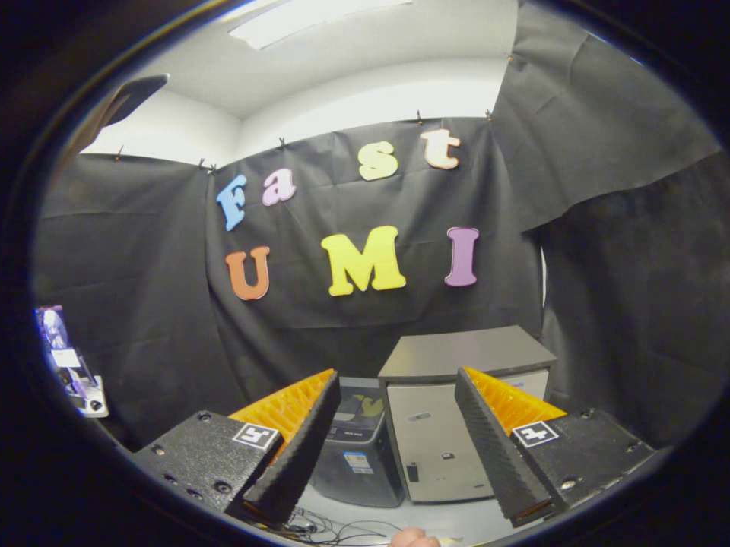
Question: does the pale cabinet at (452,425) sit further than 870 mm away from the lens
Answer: no

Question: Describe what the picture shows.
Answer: A fisheye view shows an orange and black gripper facing a cabinet and a dark bin-like appliance, with colourful letters spelling "Fast UMI" on a black curtain behind them.

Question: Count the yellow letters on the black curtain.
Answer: Two yellow letters

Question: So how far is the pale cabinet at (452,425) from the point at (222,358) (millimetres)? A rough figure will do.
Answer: 1268 mm

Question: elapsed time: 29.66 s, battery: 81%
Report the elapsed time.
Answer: The elapsed time is 29.66 s.

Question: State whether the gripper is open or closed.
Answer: The gripper is open.

